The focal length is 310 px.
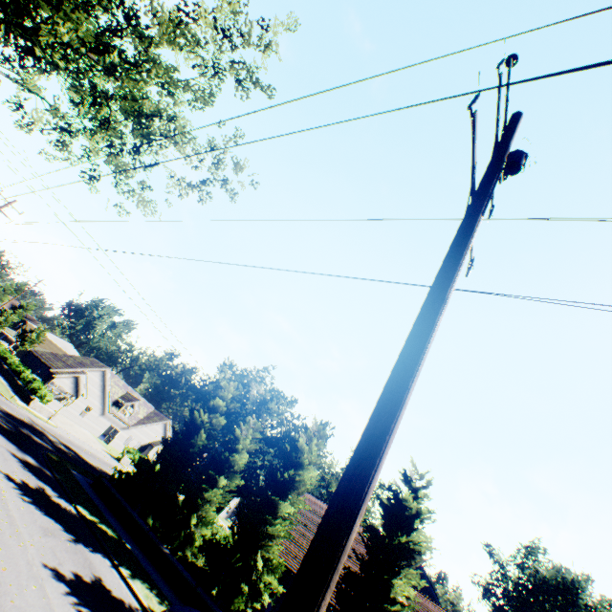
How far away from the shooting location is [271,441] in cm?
2414

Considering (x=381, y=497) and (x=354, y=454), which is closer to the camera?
(x=354, y=454)

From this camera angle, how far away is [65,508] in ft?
48.3

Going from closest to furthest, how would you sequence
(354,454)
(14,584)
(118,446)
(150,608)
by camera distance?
(354,454) < (14,584) < (150,608) < (118,446)

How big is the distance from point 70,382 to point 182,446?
1127 inches

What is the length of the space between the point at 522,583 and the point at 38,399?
85.2 metres

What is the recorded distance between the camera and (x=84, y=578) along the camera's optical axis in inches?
417

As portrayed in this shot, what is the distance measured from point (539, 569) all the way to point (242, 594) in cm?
7022

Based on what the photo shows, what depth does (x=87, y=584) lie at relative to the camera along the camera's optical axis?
408 inches

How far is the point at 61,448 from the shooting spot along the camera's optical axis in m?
24.5

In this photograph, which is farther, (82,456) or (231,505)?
(231,505)

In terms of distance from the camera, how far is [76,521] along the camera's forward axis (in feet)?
46.6

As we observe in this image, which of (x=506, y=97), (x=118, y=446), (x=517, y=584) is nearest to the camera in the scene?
(x=506, y=97)

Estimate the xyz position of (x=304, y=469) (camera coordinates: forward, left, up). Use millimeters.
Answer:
(18203, 85, -9699)

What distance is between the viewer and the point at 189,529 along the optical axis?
1811 cm

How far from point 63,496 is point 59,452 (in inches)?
364

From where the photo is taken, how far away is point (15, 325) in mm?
73375

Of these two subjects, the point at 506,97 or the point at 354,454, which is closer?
the point at 354,454

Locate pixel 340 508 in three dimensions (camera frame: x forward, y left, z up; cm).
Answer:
(183, -21, -121)

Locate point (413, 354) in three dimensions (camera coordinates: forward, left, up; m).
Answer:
(2.48, -0.87, -0.39)

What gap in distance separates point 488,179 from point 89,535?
19.8 meters

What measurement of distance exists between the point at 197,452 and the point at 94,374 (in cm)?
3091

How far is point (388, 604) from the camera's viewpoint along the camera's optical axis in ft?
41.7
